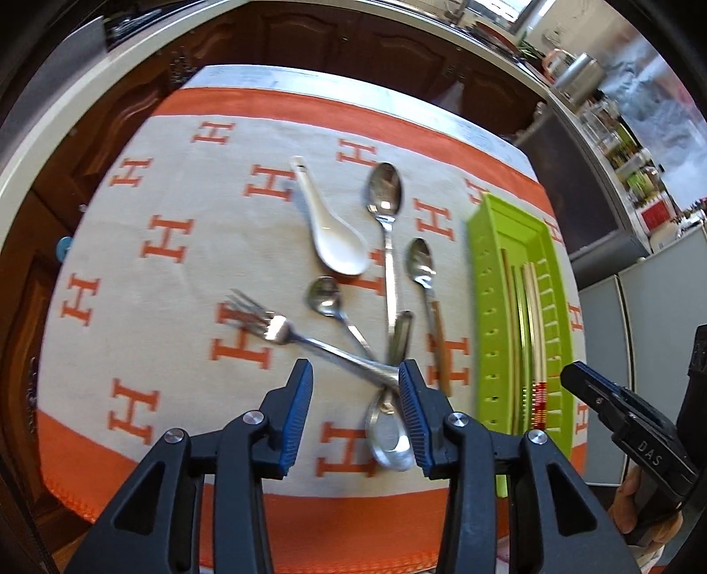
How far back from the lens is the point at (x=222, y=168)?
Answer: The point at (x=222, y=168) sits about 22.9 centimetres away.
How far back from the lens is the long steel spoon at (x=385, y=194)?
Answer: The long steel spoon at (x=385, y=194) sits about 24.6 centimetres away.
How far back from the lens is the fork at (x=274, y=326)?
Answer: The fork at (x=274, y=326) sits about 19.7 centimetres away.
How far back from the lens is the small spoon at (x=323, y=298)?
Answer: The small spoon at (x=323, y=298) sits about 20.6 centimetres away.
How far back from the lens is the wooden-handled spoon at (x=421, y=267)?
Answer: The wooden-handled spoon at (x=421, y=267) sits about 23.9 centimetres away.
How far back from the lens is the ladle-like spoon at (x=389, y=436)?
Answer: The ladle-like spoon at (x=389, y=436) sits about 18.3 centimetres away.
